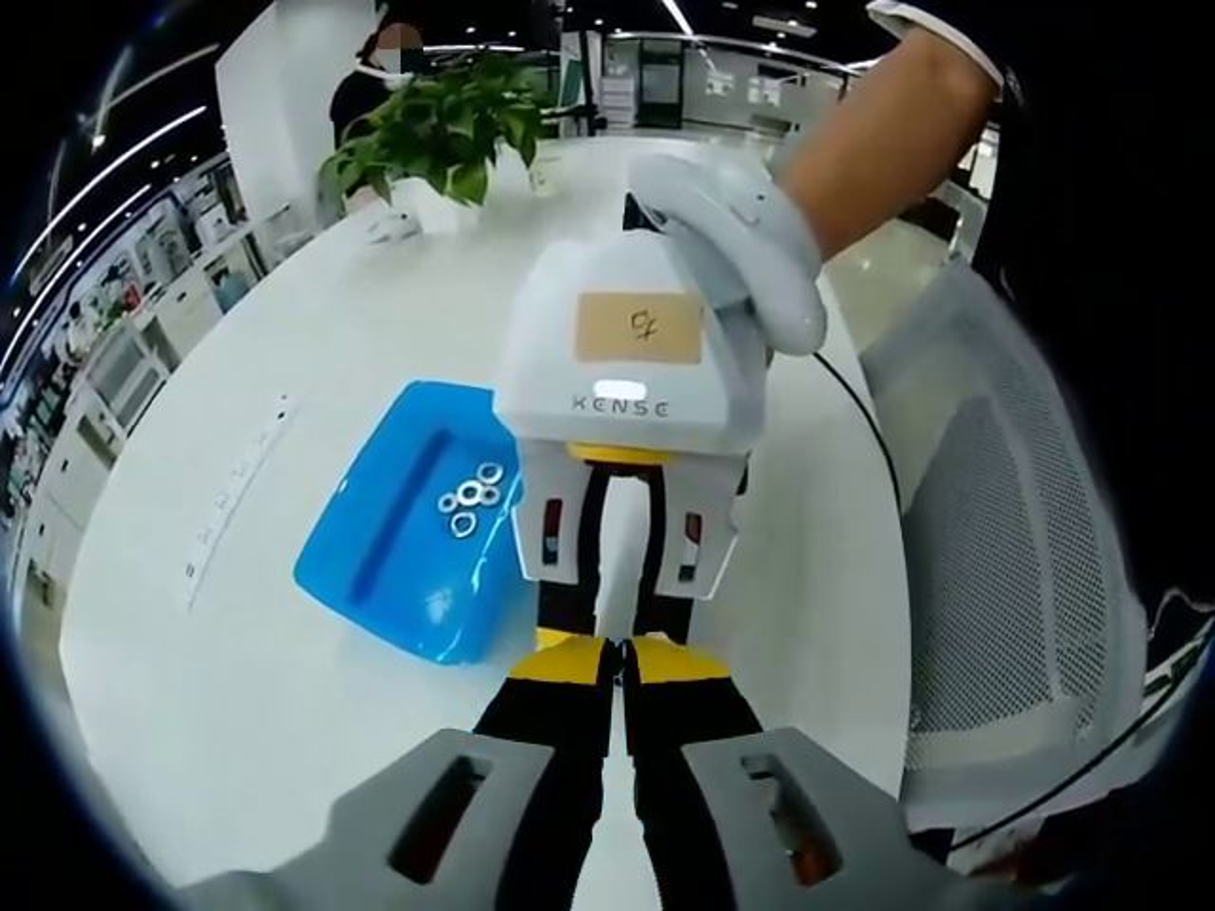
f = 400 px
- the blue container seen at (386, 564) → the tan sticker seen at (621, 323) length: 24 cm
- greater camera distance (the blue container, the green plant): The green plant
